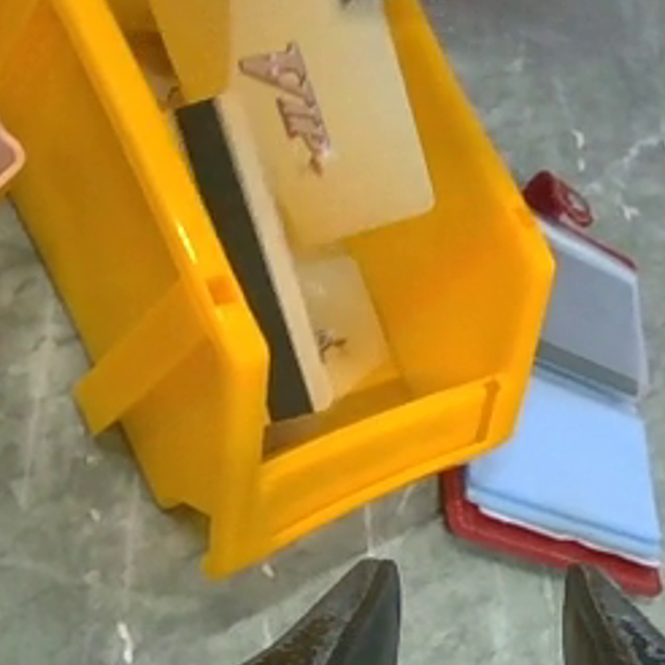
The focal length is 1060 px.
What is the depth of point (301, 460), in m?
0.276
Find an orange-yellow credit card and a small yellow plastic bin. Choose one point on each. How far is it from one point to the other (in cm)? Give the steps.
Orange-yellow credit card: at (255, 20), depth ~ 26.3 cm
Small yellow plastic bin: at (458, 277), depth ~ 32.9 cm
Offset in the image plane ~ 7.2 cm
Depth offset = 32.9 - 26.3 = 6.6 cm
Total distance = sqrt(offset in the image plane**2 + depth offset**2) = sqrt(7.2**2 + 6.6**2) = 9.8 cm
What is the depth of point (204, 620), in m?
0.290
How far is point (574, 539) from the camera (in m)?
0.385
